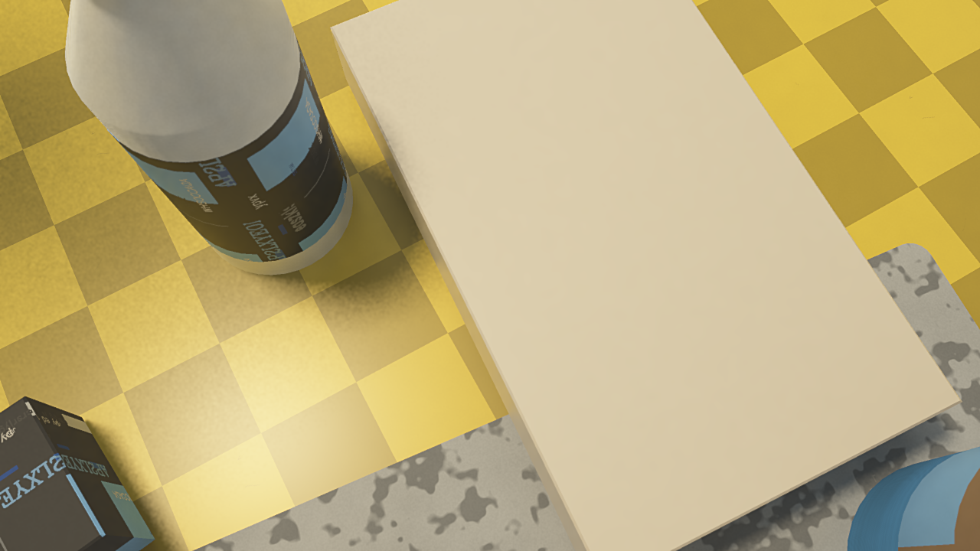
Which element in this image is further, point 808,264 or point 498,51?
point 498,51

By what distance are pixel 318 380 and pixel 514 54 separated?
0.145 m

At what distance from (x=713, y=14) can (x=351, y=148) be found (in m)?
0.170

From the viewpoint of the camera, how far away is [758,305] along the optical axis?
0.285 meters

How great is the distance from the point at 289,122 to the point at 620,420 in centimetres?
14.0

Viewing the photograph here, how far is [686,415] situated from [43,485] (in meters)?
0.206

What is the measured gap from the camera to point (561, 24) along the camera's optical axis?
0.323 m

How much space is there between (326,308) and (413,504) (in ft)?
0.272

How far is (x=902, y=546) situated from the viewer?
0.833ft

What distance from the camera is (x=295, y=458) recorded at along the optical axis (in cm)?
30.9

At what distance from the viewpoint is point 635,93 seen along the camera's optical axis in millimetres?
313

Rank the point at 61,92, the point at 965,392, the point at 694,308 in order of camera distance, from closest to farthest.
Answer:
the point at 694,308
the point at 965,392
the point at 61,92

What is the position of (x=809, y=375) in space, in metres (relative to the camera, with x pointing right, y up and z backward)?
(0.106, -0.033, -0.277)

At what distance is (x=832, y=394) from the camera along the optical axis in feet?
0.901

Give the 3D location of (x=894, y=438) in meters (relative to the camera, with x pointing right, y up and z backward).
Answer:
(0.148, -0.060, -0.307)

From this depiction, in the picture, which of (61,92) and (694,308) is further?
(61,92)

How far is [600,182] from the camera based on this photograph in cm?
30.1

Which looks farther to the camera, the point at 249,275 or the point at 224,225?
the point at 249,275

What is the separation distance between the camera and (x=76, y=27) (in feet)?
0.703

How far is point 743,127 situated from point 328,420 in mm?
188

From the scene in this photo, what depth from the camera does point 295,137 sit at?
0.856ft

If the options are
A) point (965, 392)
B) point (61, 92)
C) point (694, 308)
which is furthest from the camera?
point (61, 92)

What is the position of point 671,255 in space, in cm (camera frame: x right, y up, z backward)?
(6.3, 0.7, -29.1)
